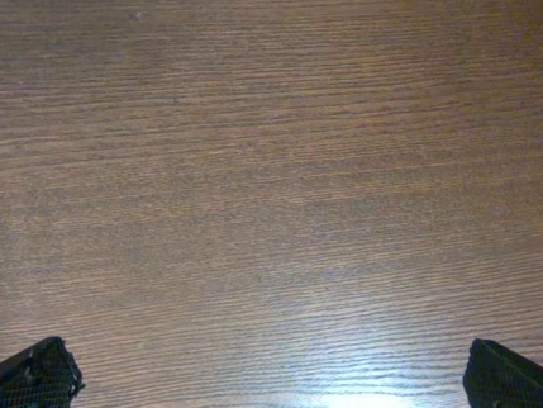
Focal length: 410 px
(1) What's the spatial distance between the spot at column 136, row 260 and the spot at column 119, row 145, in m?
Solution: My estimate is 0.067 m.
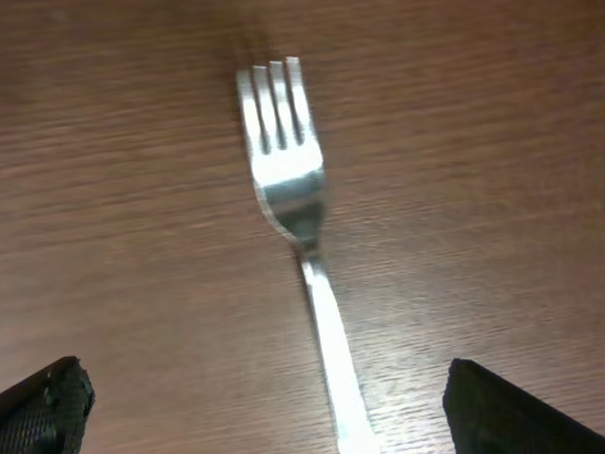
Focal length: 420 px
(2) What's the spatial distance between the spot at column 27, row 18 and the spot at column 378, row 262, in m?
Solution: My estimate is 0.164 m.
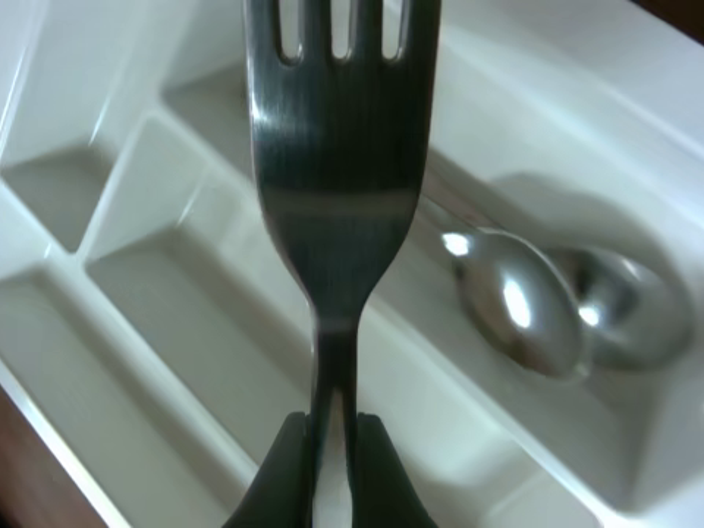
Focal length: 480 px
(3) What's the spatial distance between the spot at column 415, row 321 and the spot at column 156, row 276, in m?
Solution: My estimate is 0.154 m.
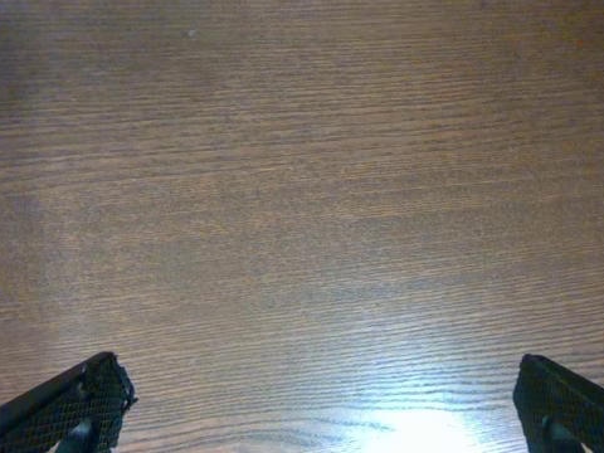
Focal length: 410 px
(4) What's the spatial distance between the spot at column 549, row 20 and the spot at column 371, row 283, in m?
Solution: My estimate is 0.216 m.
